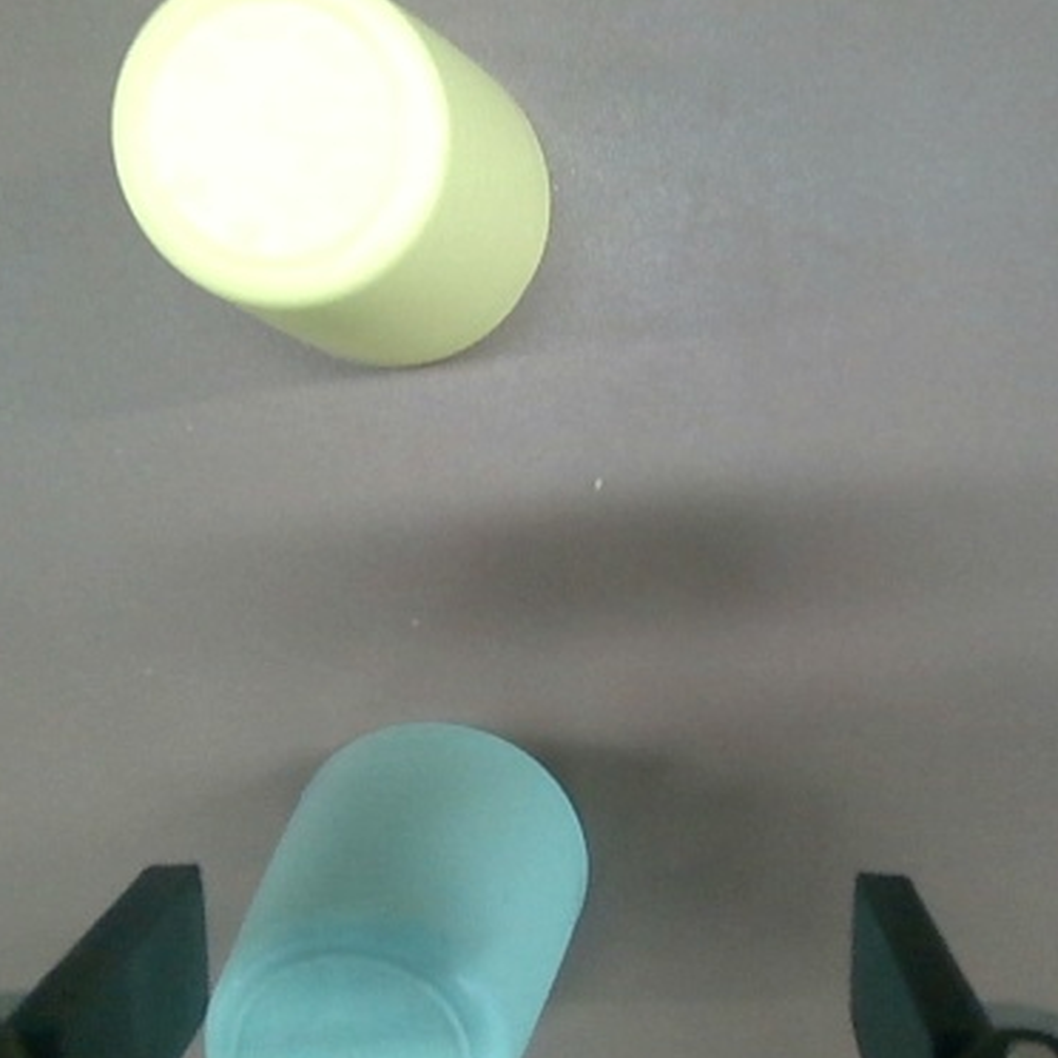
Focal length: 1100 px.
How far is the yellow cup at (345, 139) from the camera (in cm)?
18.2
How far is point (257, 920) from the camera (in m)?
0.211
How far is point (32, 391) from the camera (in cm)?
26.9
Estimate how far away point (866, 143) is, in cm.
25.6
